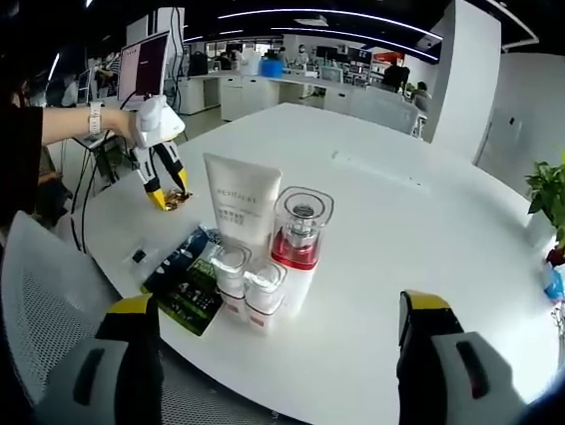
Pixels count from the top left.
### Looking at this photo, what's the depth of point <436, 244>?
about 335mm

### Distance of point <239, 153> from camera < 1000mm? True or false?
true

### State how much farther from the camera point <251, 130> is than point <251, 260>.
about 536mm

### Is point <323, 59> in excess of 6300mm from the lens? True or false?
false

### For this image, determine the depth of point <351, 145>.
about 660mm

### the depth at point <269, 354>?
about 196mm

